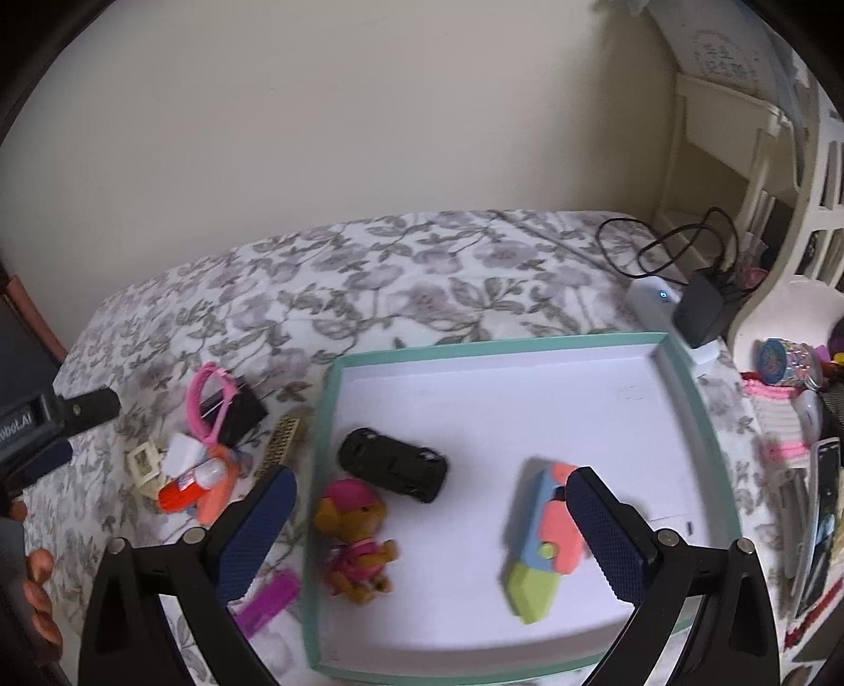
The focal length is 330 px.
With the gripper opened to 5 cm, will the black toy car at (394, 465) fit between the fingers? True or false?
true
